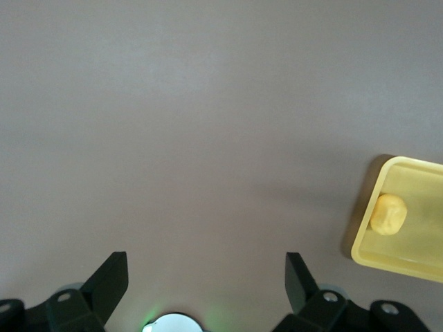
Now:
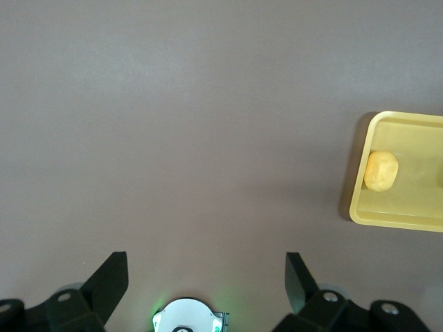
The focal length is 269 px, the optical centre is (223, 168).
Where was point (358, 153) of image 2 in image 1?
[368, 193]
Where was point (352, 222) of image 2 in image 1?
[353, 261]
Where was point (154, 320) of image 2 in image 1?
[145, 330]
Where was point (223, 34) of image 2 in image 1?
[245, 61]
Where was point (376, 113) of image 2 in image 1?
[390, 156]
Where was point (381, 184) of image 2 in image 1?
[387, 228]
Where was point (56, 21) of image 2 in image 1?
[83, 30]
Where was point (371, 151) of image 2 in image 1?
[381, 193]
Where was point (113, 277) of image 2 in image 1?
on the gripper
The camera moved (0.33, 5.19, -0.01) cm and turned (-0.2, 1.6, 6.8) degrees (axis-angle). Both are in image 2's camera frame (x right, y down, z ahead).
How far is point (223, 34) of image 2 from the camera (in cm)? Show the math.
Same point in image 1: (245, 61)
Lens distortion: small
With the camera's turn undone = (245, 61) rotated by (0.2, -1.6, -6.8) degrees = (225, 59)
Parallax in y = 59 - 34 = 25 px
Pixels from centre = 59 - 168 = -109 px
Depth = (focal length * move down - pixels from centre * move ahead) / parallax = (269 * 5.19 - (-109) * (-0.01)) / 25 = (1396.11 - 1.09) / 25 = 1395.02 / 25 = 55.8 cm
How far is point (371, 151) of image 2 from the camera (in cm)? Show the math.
Same point in image 1: (381, 193)
Lens distortion: small
With the camera's turn undone = (381, 193) rotated by (0.2, -1.6, -6.8) degrees = (373, 174)
Parallax in y = 174 - 151 = 23 px
Pixels from centre = 174 - 168 = 6 px
Depth = (focal length * move down - pixels from centre * move ahead) / parallax = (269 * 5.19 - 6 * (-0.01)) / 23 = (1396.11 - (-0.06)) / 23 = 1396.17 / 23 = 60.7 cm
